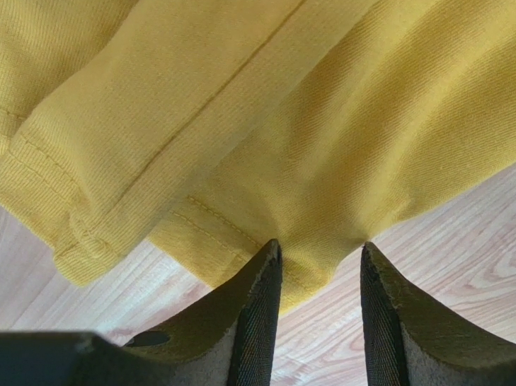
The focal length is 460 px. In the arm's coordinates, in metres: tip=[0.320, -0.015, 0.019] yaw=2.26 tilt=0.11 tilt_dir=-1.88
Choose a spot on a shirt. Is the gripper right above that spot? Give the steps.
Shirt: pixel (342, 72)
Going straight down, the gripper lands at: (321, 246)
Offset right in the image ≈ 0.005 m
Offset up in the image ≈ 0.062 m
Image right, in the arm's axes = (cos(yaw), sin(yaw)) = (cos(2.26), sin(2.26)) = (-0.636, 0.772)
Image up, in the arm's axes = (-sin(yaw), cos(yaw)) = (-0.772, -0.636)
Move = offset right × image right + offset up × image up = 0.005 × (-0.636, 0.772) + 0.062 × (-0.772, -0.636) = (-0.051, -0.036) m
Target = tip + move = (0.320, -0.015) + (-0.051, -0.036) = (0.269, -0.051) m
Distance to move = √((-0.051)² + (-0.036)²) = 0.062 m
Lined up (within 0.02 m)? 0.062 ≥ 0.02, so no
